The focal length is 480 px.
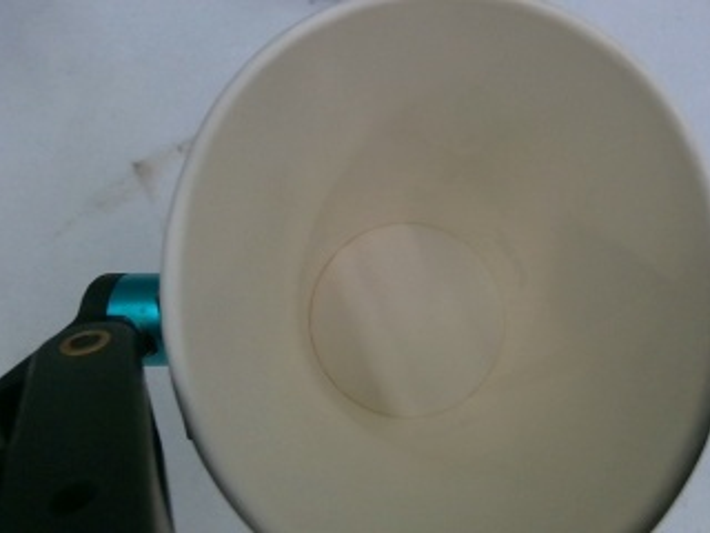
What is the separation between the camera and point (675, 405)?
0.07 metres

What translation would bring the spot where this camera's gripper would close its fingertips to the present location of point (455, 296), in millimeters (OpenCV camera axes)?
(13, 2, 21)

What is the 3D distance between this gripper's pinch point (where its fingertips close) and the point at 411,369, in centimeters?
2.7

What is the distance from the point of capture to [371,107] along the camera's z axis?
3.39 inches

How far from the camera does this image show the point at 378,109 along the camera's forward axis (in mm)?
87

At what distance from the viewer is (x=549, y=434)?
0.276 ft

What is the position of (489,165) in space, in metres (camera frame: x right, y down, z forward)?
(0.027, -0.020, 0.095)

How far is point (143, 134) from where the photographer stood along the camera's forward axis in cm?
16.8

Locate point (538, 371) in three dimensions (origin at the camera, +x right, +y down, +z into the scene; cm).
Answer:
(3.8, 2.2, 9.8)

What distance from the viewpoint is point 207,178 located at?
0.238 feet

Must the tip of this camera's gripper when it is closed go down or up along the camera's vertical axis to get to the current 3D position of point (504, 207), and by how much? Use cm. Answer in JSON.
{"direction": "up", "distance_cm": 1.9}

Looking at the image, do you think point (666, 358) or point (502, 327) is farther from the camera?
point (502, 327)

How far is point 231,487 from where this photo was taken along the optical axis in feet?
0.20

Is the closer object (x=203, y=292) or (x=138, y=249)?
(x=203, y=292)

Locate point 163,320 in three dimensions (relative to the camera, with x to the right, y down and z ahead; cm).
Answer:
(-2.7, 0.8, 6.9)

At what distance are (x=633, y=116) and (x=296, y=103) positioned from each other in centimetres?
5.4

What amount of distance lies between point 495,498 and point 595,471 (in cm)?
1.6

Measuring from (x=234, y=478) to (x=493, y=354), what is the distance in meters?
0.08

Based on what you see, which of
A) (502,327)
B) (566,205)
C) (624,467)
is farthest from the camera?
(502,327)

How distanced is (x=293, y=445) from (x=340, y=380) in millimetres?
50

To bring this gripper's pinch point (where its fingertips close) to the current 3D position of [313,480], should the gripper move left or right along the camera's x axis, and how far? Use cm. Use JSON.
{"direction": "left", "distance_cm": 2.1}

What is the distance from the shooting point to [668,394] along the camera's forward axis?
70 mm

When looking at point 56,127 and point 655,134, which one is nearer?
point 655,134

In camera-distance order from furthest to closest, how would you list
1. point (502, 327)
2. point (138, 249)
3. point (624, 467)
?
point (138, 249)
point (502, 327)
point (624, 467)

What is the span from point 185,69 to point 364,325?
0.12 metres

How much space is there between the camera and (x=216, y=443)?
0.214ft
